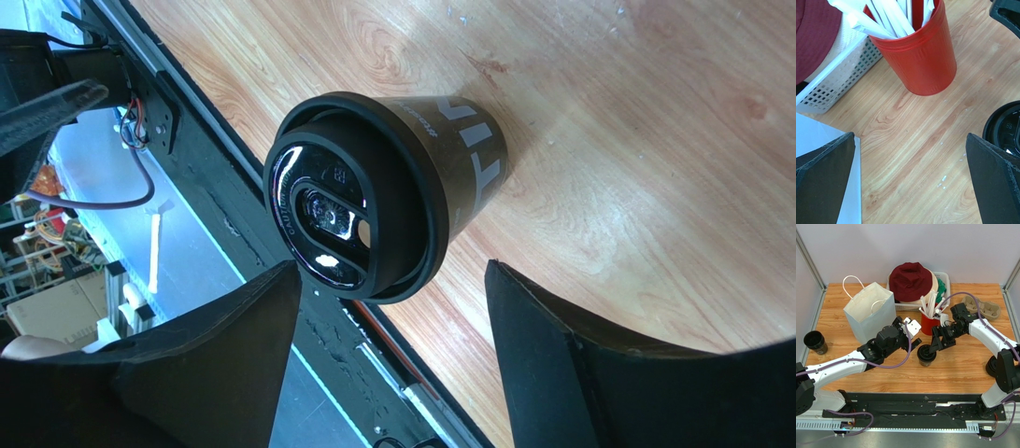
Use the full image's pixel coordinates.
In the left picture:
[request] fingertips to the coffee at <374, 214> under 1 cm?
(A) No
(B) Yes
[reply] A
